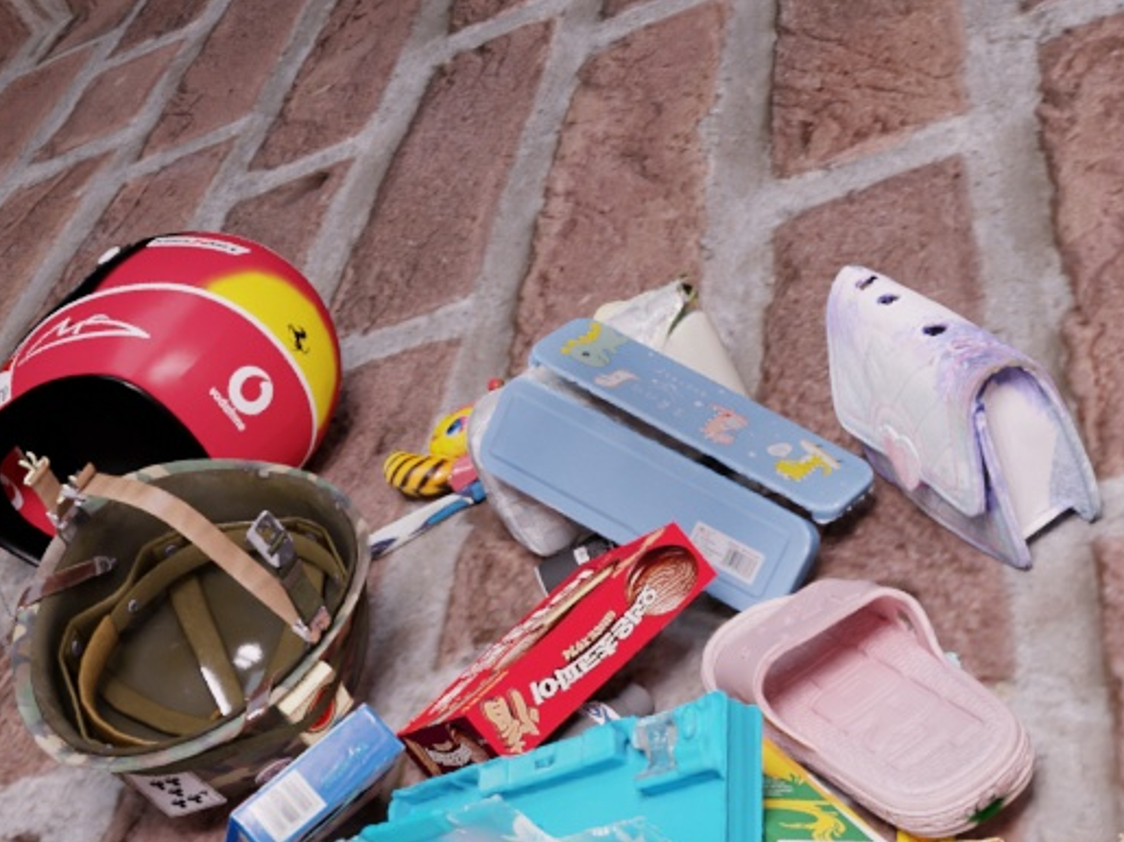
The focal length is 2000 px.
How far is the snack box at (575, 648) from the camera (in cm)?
106.1
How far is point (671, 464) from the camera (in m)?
1.087
